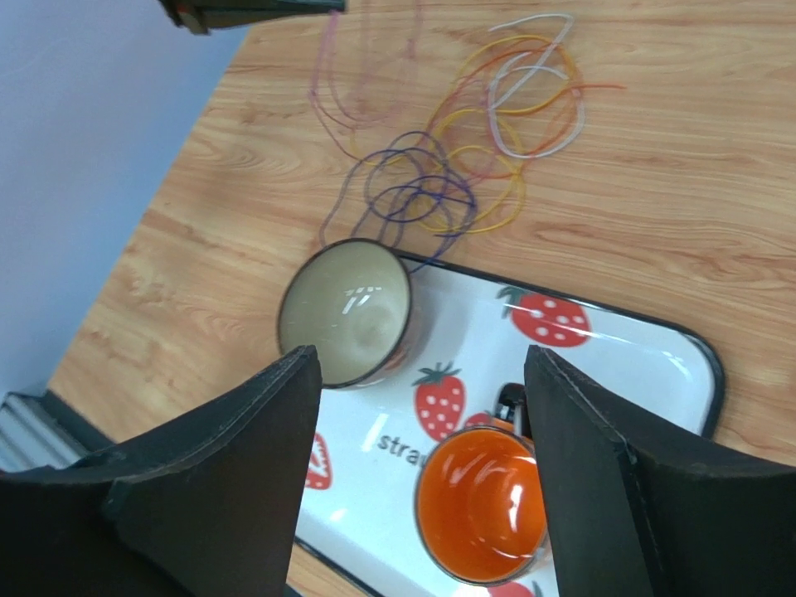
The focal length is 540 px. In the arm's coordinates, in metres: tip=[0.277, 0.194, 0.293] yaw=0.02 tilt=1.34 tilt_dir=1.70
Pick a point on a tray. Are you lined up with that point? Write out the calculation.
Tray: pixel (641, 355)
Spot straight below the gripper: (586, 472)
Error right in the picture ≈ 0.050 m
Error up in the picture ≈ 0.078 m
Picture right, in the arm's axes = (cos(yaw), sin(yaw)) = (cos(0.02), sin(0.02)) = (1.000, 0.020)
Picture up, in the arm's axes = (-sin(yaw), cos(yaw)) = (-0.020, 1.000)
Move = error right × picture right + error up × picture up = 0.050 × (1.000, 0.020) + 0.078 × (-0.020, 1.000) = (0.048, 0.079) m
Target = tip + move = (0.277, 0.194) + (0.048, 0.079) = (0.325, 0.273) m
Length of the move = √(0.048² + 0.079²) = 0.092 m
Lined up (within 0.02 m)? 0.092 ≥ 0.02, so no
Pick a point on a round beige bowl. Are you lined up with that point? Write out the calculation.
Round beige bowl: pixel (347, 309)
Spot straight below the gripper: (586, 472)
Error right in the picture ≈ -0.194 m
Error up in the picture ≈ 0.152 m
Picture right, in the arm's axes = (cos(yaw), sin(yaw)) = (cos(0.02), sin(0.02)) = (1.000, 0.020)
Picture up, in the arm's axes = (-sin(yaw), cos(yaw)) = (-0.020, 1.000)
Move = error right × picture right + error up × picture up = -0.194 × (1.000, 0.020) + 0.152 × (-0.020, 1.000) = (-0.197, 0.148) m
Target = tip + move = (0.277, 0.194) + (-0.197, 0.148) = (0.080, 0.342) m
Length of the move = √((-0.197)² + 0.148²) = 0.246 m
Lined up (within 0.02 m)? 0.246 ≥ 0.02, so no
